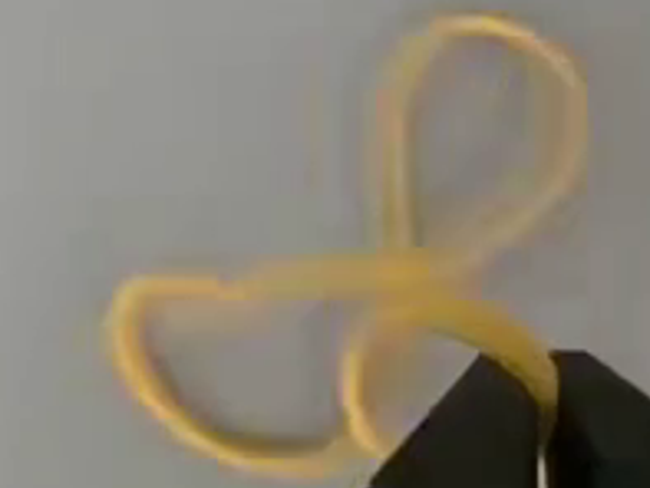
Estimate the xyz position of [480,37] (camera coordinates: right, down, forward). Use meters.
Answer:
(0.020, -0.027, 0.137)

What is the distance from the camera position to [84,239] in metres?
0.152

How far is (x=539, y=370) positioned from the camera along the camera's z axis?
3.88 inches

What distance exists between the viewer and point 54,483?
0.164 m

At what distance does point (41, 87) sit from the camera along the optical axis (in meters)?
0.147

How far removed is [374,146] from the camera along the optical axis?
0.470ft

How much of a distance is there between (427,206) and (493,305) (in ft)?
0.054

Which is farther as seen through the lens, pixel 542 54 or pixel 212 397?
pixel 212 397

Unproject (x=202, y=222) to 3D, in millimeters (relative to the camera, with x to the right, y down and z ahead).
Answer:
(-16, -3, 149)

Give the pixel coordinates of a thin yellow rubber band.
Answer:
(361,288)

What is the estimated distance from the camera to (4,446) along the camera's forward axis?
163 mm

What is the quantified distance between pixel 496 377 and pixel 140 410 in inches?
2.94

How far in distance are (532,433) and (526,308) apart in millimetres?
64

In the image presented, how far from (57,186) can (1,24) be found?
0.023 meters

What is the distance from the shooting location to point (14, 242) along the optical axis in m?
0.154

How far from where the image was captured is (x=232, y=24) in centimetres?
14.1
